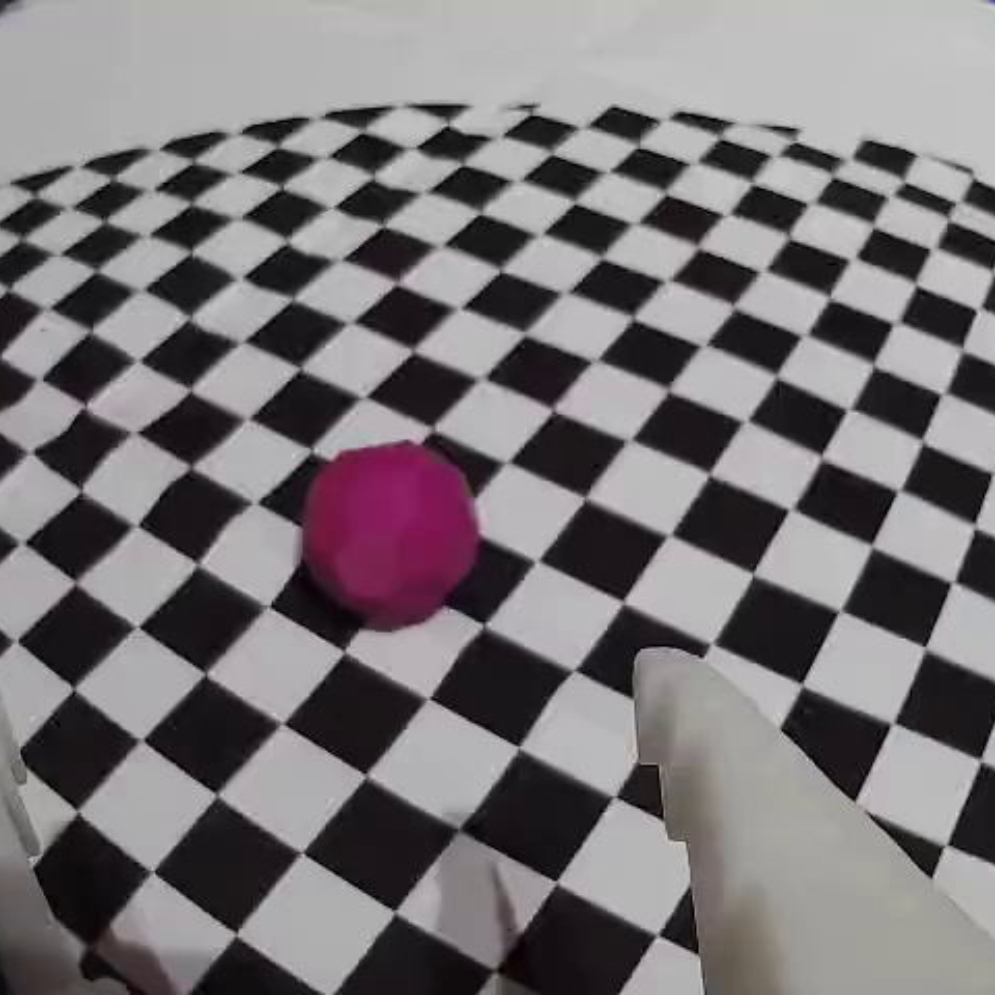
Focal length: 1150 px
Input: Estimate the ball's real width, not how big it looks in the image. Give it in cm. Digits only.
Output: 3.4
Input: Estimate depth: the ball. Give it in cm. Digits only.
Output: 20.3
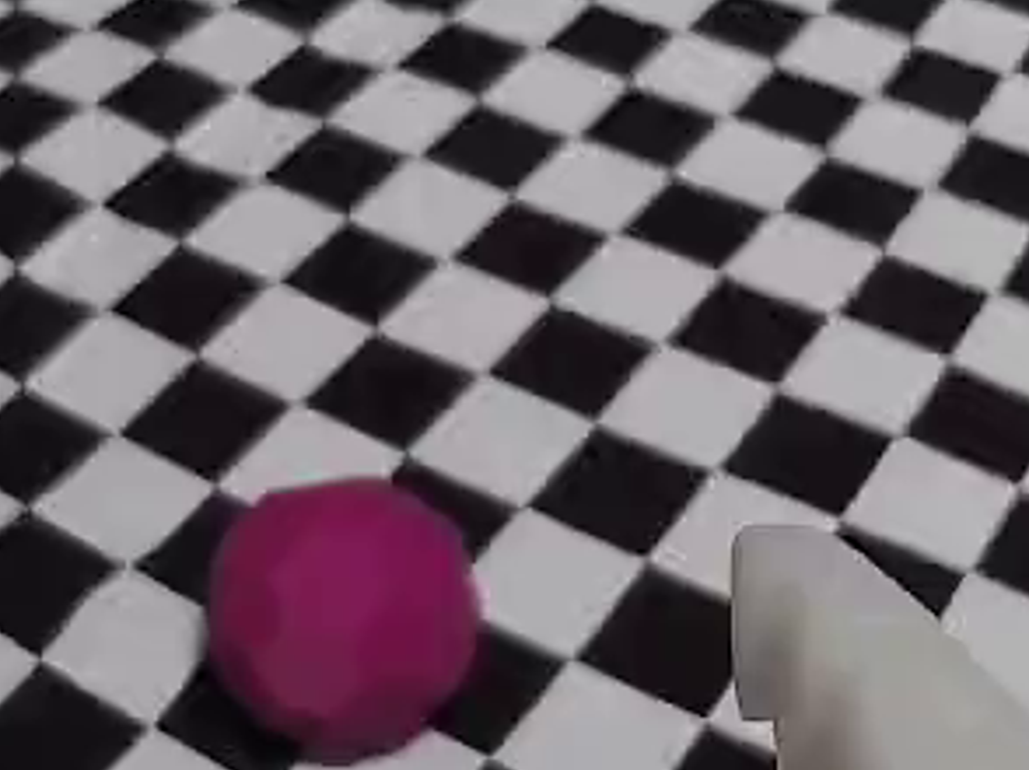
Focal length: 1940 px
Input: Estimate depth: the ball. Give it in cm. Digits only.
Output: 22.0
